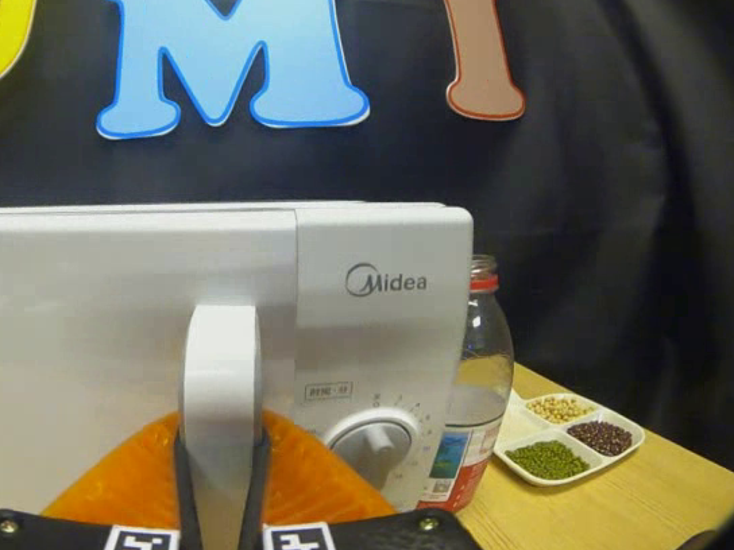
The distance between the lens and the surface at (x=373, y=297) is 16 cm.
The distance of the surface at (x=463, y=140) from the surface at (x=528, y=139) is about 12 cm.
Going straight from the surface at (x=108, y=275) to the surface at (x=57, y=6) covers 58 cm.
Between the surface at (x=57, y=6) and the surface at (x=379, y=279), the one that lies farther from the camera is the surface at (x=57, y=6).
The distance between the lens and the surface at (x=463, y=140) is 56 cm.
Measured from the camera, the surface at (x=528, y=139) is 60 cm away.
